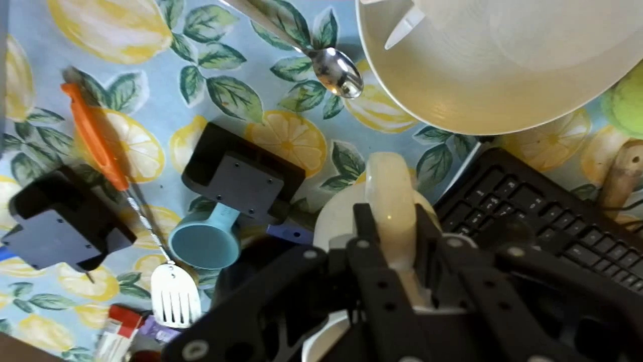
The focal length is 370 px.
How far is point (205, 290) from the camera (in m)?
0.47
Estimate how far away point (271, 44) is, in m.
0.28
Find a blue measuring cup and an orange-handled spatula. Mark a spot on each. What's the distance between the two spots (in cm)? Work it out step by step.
Blue measuring cup: pixel (205, 245), depth ~ 37.1 cm
Orange-handled spatula: pixel (95, 141), depth ~ 32.2 cm
Difference across the image ~ 12.7 cm
Depth difference = 37.1 - 32.2 = 4.9 cm
Distance = sqrt(difference across the image**2 + depth difference**2) = sqrt(12.7**2 + 4.9**2) = 13.6 cm
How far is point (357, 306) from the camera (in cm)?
10.1
